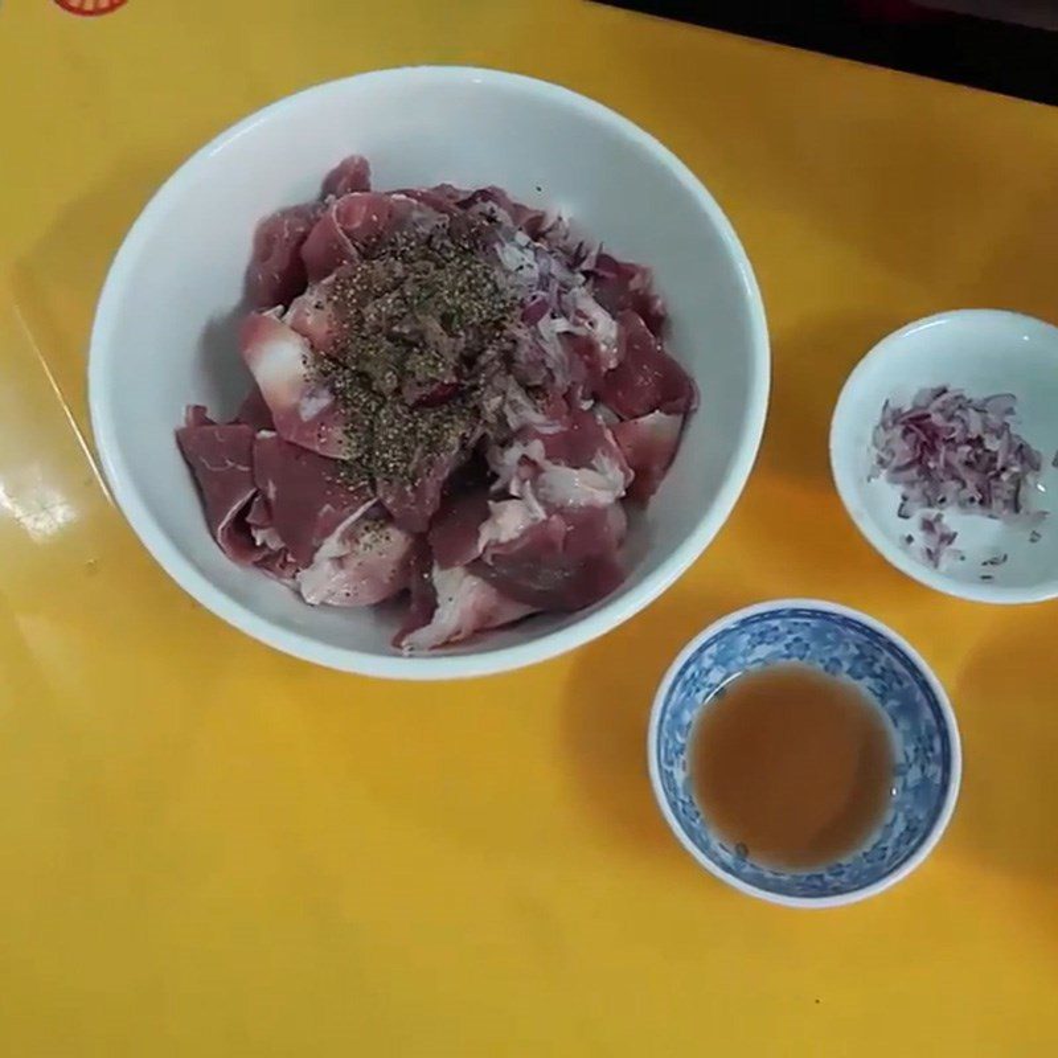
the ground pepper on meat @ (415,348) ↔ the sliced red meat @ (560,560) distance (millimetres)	75
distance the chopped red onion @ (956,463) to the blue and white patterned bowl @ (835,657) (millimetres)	80
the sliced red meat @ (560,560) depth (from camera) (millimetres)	594
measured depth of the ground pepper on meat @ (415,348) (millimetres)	592
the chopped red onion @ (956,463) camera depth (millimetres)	670
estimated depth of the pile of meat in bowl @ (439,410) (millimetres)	596
